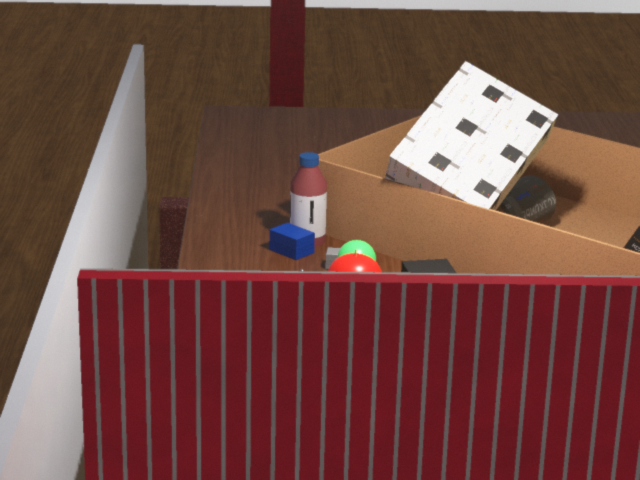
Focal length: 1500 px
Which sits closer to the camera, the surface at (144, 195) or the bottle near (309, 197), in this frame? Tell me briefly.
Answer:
The bottle near (309, 197) is in front.
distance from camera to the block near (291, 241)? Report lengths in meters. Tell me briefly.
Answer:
2.26 m, roughly.
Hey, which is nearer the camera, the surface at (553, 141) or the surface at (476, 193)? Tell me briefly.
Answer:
Going with the surface at (476, 193).
